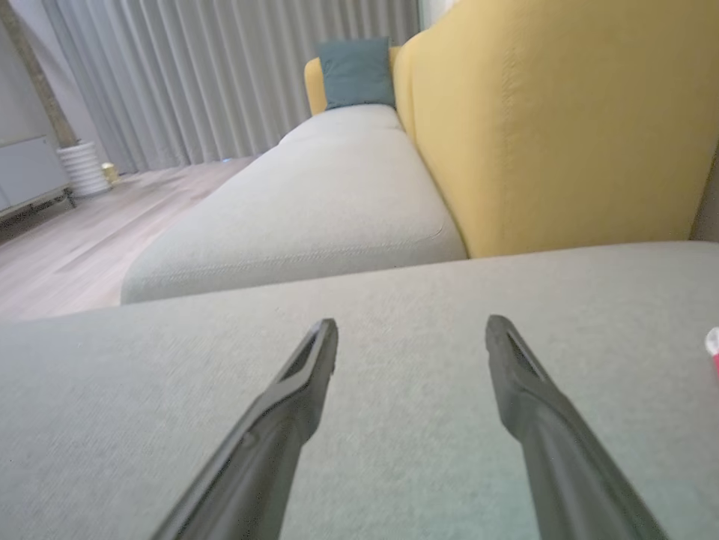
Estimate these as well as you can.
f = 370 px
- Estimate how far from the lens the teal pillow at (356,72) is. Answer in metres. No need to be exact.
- about 2.45 m
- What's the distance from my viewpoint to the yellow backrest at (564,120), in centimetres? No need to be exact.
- about 41 cm
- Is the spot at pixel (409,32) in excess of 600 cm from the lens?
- no
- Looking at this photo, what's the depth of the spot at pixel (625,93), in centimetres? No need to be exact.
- about 39 cm
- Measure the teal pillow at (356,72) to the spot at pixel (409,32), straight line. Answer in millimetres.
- about 1108 mm
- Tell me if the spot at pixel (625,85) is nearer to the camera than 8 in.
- no
